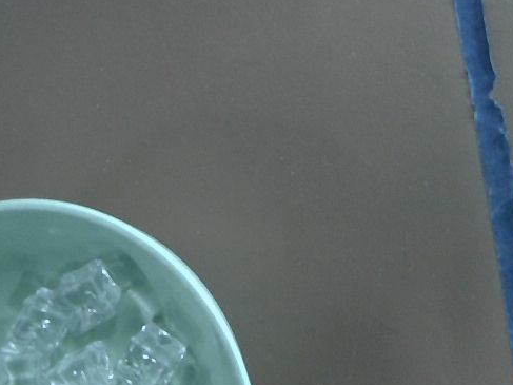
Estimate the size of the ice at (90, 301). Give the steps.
Physical span ≈ 2.2 cm
Opposite edges: (75, 270), (101, 322)
Span in the image = √((101 − 75)² + (322 − 270)²) = 58 px
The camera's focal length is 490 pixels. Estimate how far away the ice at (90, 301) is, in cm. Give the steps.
Depth = focal length × physical span ÷ span in the image = 490 × 2.2 ÷ 58 = 18.6 cm
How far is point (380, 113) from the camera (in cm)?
18.2
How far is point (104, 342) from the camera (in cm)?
18.8
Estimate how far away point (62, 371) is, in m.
0.19
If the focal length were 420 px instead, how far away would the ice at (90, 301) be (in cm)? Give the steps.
Depth = focal length × physical span ÷ span in the image = 420 × 2.2 ÷ 58 = 15.9 cm
